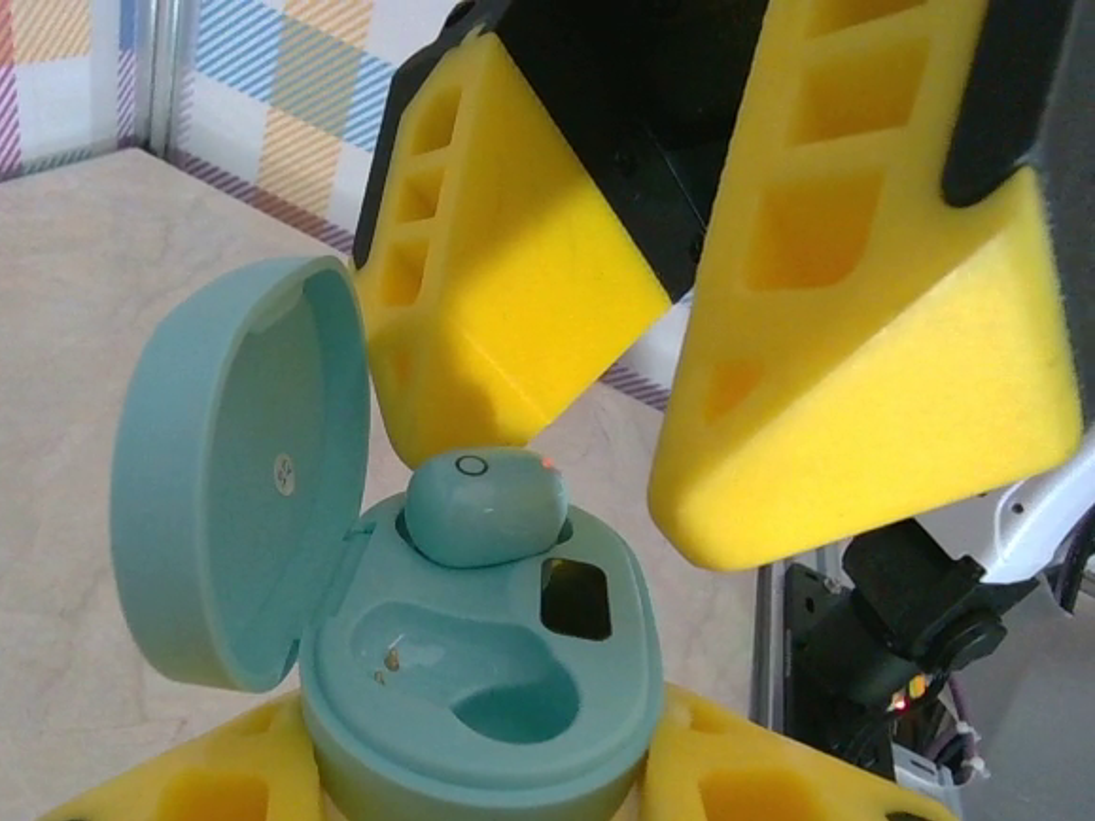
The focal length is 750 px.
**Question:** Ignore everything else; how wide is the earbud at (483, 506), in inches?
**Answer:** 0.8

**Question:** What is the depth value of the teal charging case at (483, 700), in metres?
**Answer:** 0.080

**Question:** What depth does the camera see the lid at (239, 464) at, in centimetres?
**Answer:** 7.2

